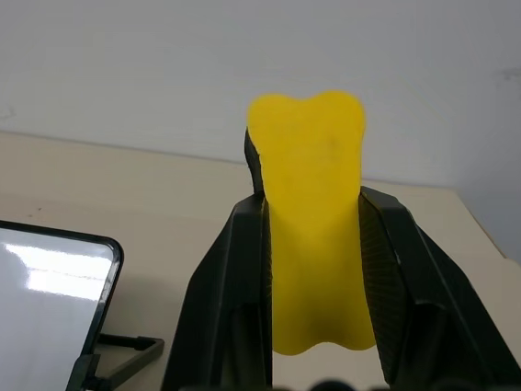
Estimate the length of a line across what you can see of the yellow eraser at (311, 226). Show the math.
Real span ≈ 6.4 cm
Opposite edges: (305, 99), (317, 343)
Apparent span = sqrt((317 - 305)^2 + (343 - 99)^2) = 244 px
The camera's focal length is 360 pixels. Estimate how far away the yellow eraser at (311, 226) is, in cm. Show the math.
Distance from the camera = focal length * real span / apparent span = 360 * 6.4 / 244 = 9.4 cm
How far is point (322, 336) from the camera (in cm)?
9.3
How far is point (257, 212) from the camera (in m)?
0.083
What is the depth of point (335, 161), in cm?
9.5
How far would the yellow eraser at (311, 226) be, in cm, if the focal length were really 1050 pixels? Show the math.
Distance from the camera = focal length * real span / apparent span = 1050 * 6.4 / 244 = 27.5 cm
